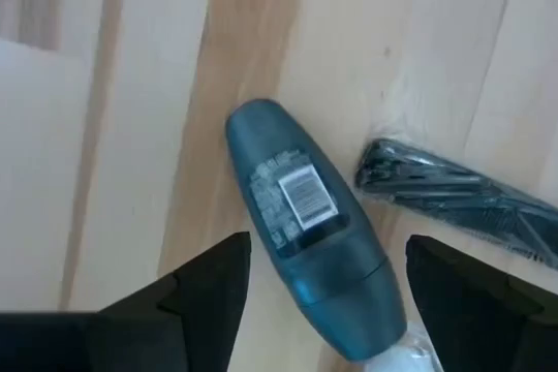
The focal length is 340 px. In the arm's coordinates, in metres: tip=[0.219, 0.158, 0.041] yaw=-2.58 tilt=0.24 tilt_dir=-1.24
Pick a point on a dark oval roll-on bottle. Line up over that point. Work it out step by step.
Dark oval roll-on bottle: at (307, 271)
Spot straight below the gripper: (321, 230)
Gap right in the picture ~ -0.006 m
Gap up in the picture ~ -0.015 m
Picture right, in the arm's axes = (cos(yaw), sin(yaw)) = (cos(-2.58), sin(-2.58)) = (-0.846, -0.533)
Picture up, in the arm's axes = (-sin(yaw), cos(yaw)) = (0.533, -0.846)
Move = gap right * picture right + gap up * picture up = -0.006 * (-0.846, -0.533) + (-0.015) * (0.533, -0.846) = (-0.003, 0.016) m
Goal = tip + move = (0.219, 0.158) + (-0.003, 0.016) = (0.216, 0.174) m
Distance to move = sqrt((-0.003)**2 + 0.016**2) = 0.016 m
Already lined up (within 0.02 m)? 0.016 < 0.02, so yes
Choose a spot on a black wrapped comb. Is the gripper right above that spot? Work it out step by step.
Black wrapped comb: at (477, 205)
Spot straight below the gripper: (321, 230)
Gap right in the picture ~ 0.081 m
Gap up in the picture ~ 0.003 m
Picture right, in the arm's axes = (cos(yaw), sin(yaw)) = (cos(-2.58), sin(-2.58)) = (-0.846, -0.533)
Picture up, in the arm's axes = (-sin(yaw), cos(yaw)) = (0.533, -0.846)
Move = gap right * picture right + gap up * picture up = 0.081 * (-0.846, -0.533) + 0.003 * (0.533, -0.846) = (-0.067, -0.046) m
Goal = tip + move = (0.219, 0.158) + (-0.067, -0.046) = (0.152, 0.112) m
Distance to move = sqrt((-0.067)**2 + (-0.046)**2) = 0.081 m
Lined up (within 0.02 m)? 0.081 >= 0.02, so no
